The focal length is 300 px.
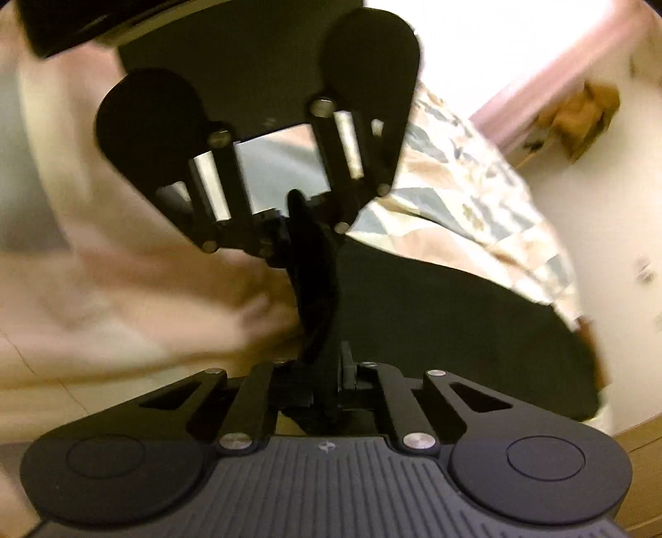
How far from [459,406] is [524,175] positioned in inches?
104.60

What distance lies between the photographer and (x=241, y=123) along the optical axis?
10.3 centimetres

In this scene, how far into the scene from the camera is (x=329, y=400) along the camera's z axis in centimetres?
9.6

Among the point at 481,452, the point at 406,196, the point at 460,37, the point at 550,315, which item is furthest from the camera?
the point at 460,37

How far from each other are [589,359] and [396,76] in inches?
30.86

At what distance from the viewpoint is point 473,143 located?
1.062m

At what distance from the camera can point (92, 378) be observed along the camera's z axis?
0.093 meters

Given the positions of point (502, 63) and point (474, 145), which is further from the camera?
point (502, 63)

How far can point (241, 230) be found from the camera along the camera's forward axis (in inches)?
5.43

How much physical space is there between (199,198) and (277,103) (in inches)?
1.99

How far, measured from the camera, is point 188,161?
10.6cm

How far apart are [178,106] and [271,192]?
11.5cm

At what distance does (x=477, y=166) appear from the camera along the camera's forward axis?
782 millimetres

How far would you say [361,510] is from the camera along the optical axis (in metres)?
0.039

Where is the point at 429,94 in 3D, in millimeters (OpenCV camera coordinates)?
(374, -696, 971)

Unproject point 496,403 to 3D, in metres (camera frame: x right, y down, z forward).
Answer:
(0.045, 0.034, 0.071)

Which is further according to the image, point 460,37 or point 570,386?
point 460,37

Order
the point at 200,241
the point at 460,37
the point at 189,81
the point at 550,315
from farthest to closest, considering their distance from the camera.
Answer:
the point at 460,37 → the point at 550,315 → the point at 200,241 → the point at 189,81

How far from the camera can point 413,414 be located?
2.62 inches

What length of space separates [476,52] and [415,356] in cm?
203.0

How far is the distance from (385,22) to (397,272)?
0.602ft

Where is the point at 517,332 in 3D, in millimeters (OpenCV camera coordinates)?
(235, 66, 335)
